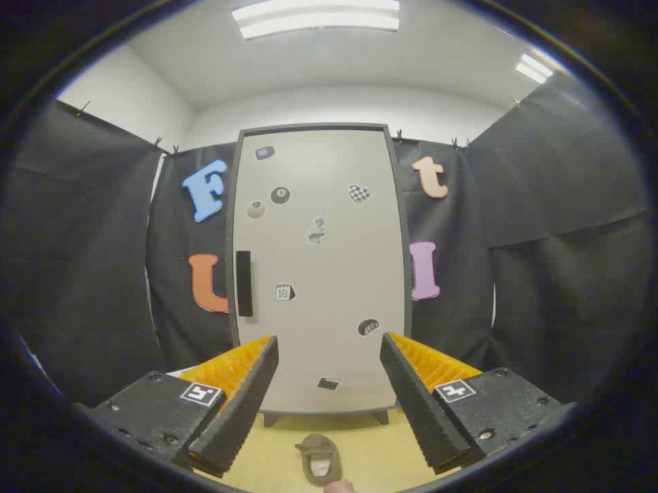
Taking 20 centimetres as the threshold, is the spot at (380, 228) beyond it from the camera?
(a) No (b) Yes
(b)

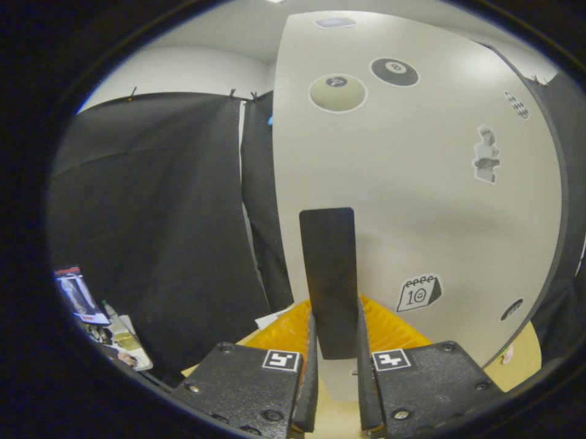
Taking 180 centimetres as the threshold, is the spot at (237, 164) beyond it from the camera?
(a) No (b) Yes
(a)

